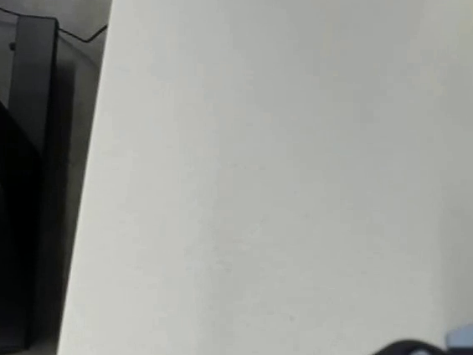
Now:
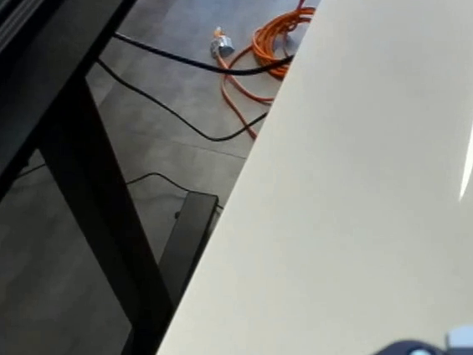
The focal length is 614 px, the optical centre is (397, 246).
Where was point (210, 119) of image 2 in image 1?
out of view
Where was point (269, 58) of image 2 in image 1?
out of view
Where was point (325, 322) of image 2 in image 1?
[242, 190]
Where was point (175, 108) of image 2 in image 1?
out of view
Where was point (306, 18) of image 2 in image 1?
out of view
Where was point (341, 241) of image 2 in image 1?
[241, 99]
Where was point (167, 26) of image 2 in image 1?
out of view
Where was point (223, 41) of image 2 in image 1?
out of view
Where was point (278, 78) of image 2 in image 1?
out of view
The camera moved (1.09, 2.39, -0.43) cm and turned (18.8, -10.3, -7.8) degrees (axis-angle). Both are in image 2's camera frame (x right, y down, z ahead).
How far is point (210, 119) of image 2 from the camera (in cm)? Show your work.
Match in image 1: out of view, so can't triangulate
Depth ≈ 146.2 cm
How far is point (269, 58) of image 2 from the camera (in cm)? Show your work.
Match in image 1: out of view, so can't triangulate
Depth ≈ 157.0 cm
